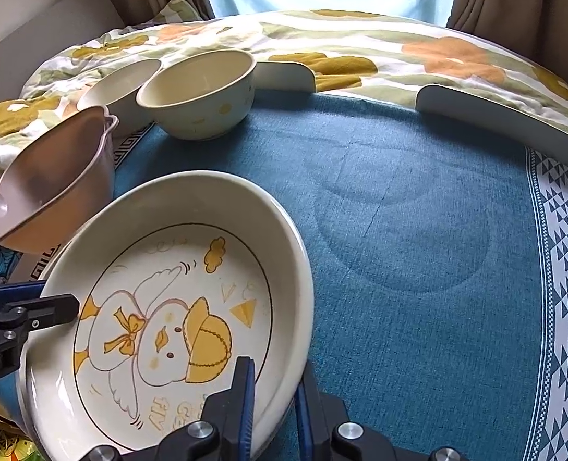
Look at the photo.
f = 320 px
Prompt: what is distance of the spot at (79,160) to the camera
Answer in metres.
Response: 0.289

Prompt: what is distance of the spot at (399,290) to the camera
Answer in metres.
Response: 0.182

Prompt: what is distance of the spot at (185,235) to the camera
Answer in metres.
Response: 0.179

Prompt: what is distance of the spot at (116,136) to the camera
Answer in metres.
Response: 0.322

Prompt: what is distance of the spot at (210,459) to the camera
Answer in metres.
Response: 0.062

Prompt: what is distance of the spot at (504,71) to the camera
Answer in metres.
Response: 0.647

